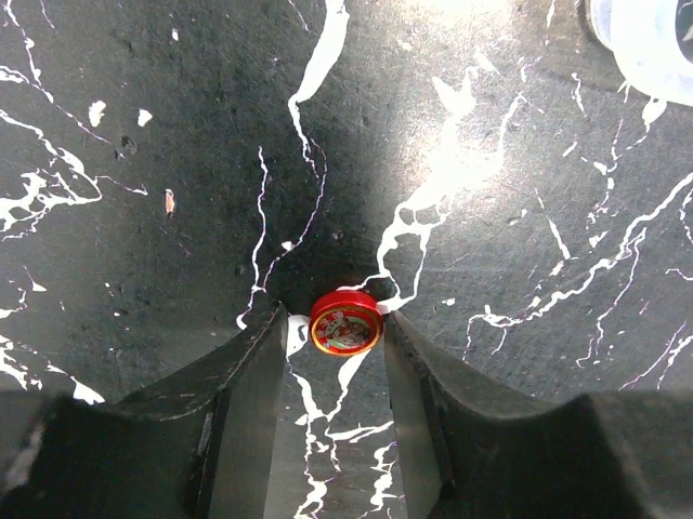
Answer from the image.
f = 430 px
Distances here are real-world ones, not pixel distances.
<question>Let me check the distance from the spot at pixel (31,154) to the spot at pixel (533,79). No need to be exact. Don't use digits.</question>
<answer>Five inches</answer>
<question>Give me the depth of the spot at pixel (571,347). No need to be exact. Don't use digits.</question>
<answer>Seven inches</answer>
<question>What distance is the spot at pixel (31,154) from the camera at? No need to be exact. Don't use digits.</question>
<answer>Four inches</answer>
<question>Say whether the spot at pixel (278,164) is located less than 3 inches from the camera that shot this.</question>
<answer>No</answer>
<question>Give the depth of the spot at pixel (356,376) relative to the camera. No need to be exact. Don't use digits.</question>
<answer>Seven inches</answer>
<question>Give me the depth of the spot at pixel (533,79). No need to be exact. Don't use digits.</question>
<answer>Four inches</answer>
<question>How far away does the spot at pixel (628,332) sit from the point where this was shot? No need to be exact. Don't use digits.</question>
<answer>Six inches</answer>
